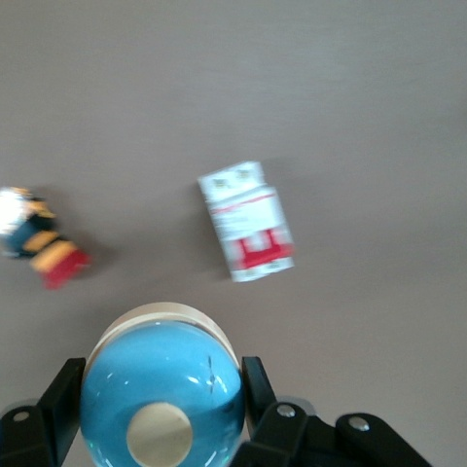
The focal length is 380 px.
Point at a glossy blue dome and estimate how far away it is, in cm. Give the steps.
Pixel: (169, 362)
Edge pixels: (82, 394), (241, 394)
Size in pixels = 241 - 82 = 159 px
Physical size ~ 5.5 cm
Depth = focal length * physical size / size in pixels = 380 * 5.5 / 159 = 13.1 cm
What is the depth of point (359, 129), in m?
0.280
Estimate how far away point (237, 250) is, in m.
0.229
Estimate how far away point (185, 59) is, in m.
0.272
